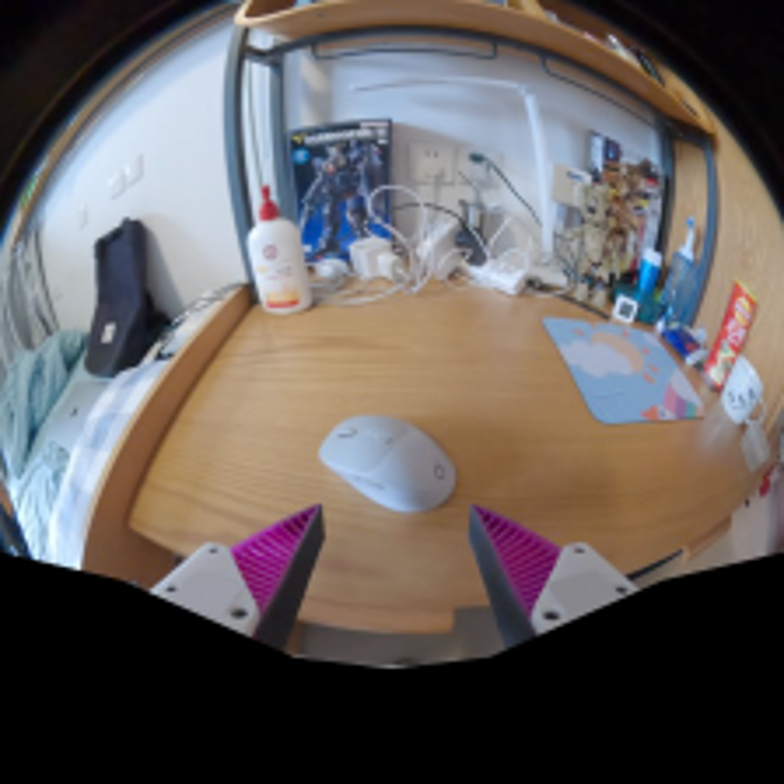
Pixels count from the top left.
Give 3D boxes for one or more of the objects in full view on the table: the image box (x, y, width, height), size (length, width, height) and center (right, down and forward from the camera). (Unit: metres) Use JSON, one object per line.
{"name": "white computer mouse", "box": [318, 416, 137, 95], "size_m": [0.103, 0.062, 0.034], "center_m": [-0.004, 0.055, 0.233]}

